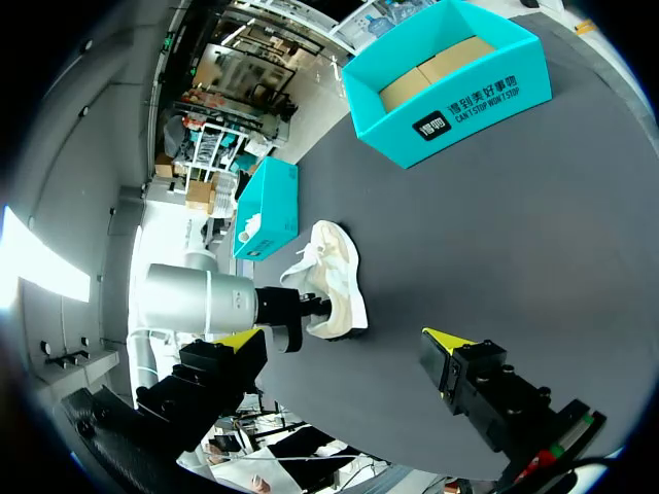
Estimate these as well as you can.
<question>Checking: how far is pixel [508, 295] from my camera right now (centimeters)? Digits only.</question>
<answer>24.7</answer>
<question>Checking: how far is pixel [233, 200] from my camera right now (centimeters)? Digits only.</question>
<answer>165.6</answer>
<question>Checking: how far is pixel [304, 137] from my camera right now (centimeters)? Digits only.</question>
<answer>262.6</answer>
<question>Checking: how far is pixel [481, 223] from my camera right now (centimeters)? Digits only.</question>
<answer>29.2</answer>
